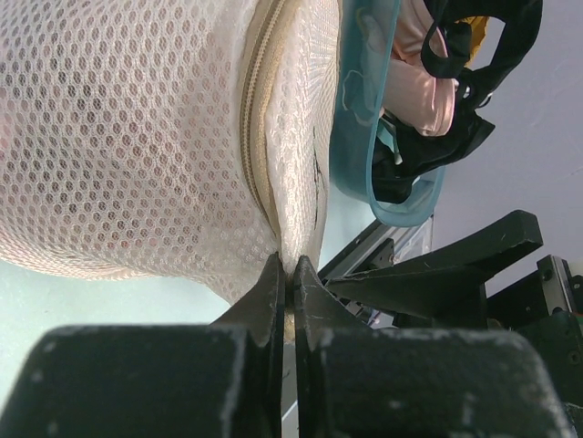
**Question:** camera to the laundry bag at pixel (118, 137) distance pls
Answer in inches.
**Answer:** Around 5.5in

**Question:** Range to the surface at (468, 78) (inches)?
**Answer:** Around 16.3in

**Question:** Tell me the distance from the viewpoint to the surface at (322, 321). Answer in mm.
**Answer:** Around 81mm

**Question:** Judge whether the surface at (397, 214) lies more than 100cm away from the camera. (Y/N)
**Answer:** N

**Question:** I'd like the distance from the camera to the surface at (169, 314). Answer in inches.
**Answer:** Around 11.9in

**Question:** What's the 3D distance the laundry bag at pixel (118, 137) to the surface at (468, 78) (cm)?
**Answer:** Around 40.9cm

